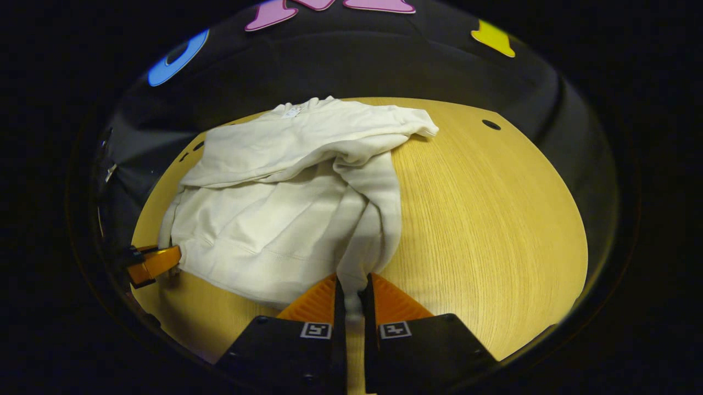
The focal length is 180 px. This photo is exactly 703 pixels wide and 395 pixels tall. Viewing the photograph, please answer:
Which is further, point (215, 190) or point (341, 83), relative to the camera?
point (341, 83)

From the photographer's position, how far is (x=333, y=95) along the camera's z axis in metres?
0.399

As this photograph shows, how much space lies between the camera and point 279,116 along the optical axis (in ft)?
1.145

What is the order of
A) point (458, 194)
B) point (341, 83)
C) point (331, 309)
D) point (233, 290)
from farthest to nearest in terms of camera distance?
point (341, 83)
point (458, 194)
point (233, 290)
point (331, 309)

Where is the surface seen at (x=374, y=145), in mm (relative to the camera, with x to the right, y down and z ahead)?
(25, -73, 190)

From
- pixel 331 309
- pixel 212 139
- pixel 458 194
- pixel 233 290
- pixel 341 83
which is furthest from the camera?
pixel 341 83

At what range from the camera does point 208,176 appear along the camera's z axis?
0.654ft

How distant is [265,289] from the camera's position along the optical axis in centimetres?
12.2

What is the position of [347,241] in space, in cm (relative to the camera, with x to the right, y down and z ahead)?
(-0.4, 3.9, 15.4)

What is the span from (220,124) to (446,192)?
2.161 feet

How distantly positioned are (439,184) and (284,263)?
0.660 feet

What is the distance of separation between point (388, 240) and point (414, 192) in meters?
0.082

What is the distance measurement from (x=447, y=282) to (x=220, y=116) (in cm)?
68.3

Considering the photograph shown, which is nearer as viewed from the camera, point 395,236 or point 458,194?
point 395,236

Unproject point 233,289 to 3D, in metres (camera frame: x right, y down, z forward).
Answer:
(-0.110, 0.092, 0.118)

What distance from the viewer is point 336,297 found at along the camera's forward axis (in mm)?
102

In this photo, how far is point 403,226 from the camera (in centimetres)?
17.2

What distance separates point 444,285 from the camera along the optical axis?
0.424 ft

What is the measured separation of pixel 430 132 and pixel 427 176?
0.297 ft

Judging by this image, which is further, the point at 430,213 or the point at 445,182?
the point at 445,182

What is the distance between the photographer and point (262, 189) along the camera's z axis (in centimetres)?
20.3

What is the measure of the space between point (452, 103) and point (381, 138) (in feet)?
1.323

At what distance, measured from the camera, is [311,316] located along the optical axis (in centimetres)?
8.0
